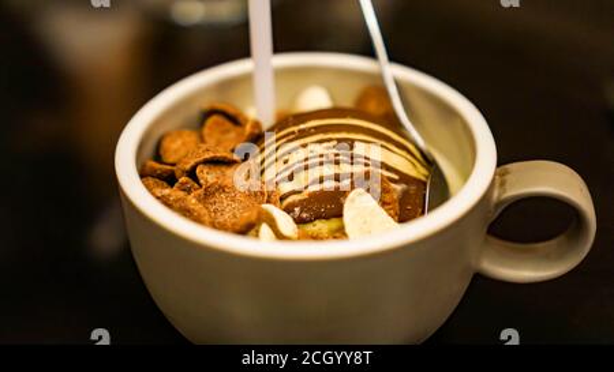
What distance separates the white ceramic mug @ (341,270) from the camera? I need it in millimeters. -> 310
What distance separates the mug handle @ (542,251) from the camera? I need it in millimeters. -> 357
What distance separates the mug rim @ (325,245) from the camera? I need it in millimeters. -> 309
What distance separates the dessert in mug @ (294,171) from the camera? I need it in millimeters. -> 356
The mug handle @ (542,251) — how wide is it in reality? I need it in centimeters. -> 3.2
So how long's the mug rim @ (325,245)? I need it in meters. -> 0.112
